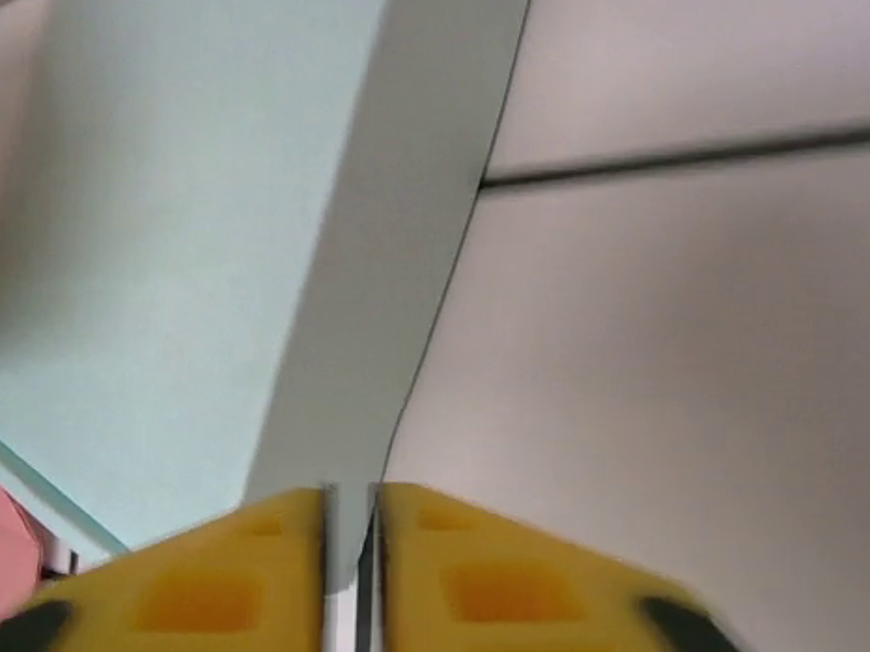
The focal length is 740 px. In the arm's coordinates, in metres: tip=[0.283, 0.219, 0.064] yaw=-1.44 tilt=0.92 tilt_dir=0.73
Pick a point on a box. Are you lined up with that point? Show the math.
Box: at (210, 172)
Going straight down, the gripper lands at: (529, 496)
Offset right in the image ≈ -0.038 m
Offset up in the image ≈ 0.058 m
Image right, in the arm's axes = (cos(yaw), sin(yaw)) = (cos(-1.44), sin(-1.44)) = (0.130, -0.991)
Image up, in the arm's axes = (-sin(yaw), cos(yaw)) = (0.991, 0.130)
Move = offset right · image right + offset up · image up = -0.038 · (0.130, -0.991) + 0.058 · (0.991, 0.130) = (0.053, 0.045) m
Goal = tip + move = (0.283, 0.219) + (0.053, 0.045) = (0.336, 0.264) m
Length of the move = √(0.053² + 0.045²) = 0.070 m
Lined up (within 0.02 m)? 0.070 ≥ 0.02, so no
